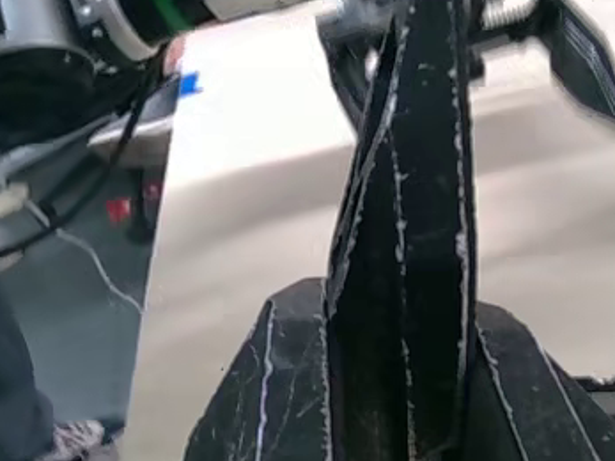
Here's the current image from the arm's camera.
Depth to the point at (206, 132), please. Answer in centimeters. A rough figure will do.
52 cm
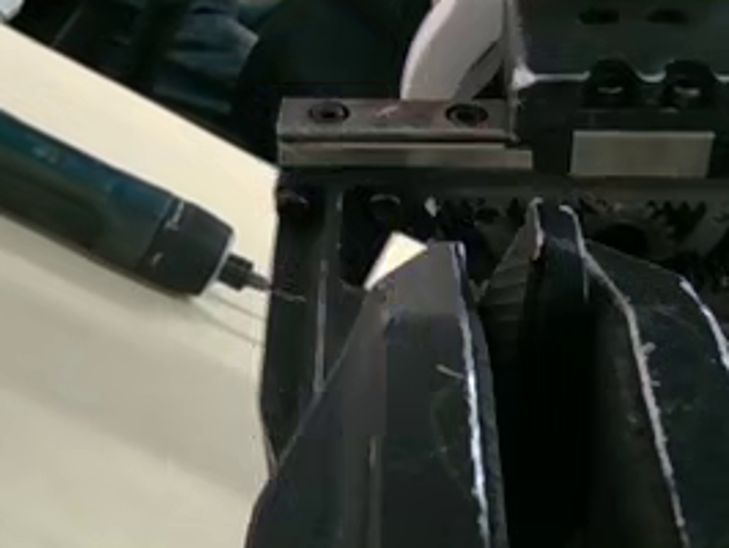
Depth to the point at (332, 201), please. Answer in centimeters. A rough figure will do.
14 cm
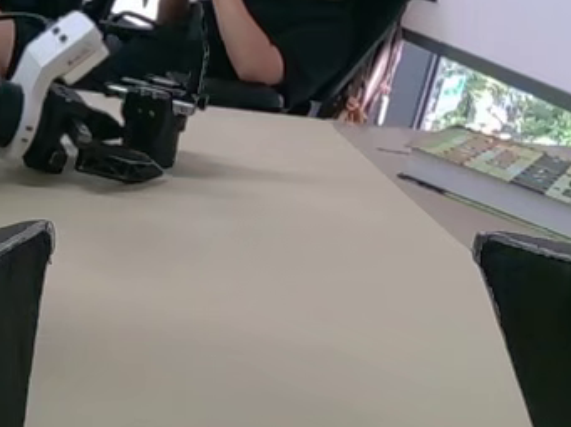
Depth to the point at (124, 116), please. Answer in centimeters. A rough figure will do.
50 cm
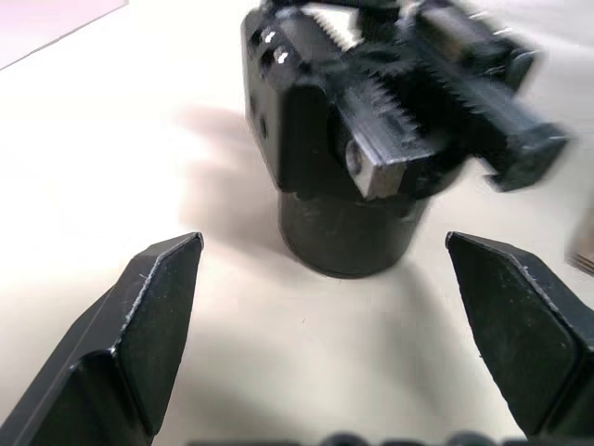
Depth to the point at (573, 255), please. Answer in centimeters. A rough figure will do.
13 cm
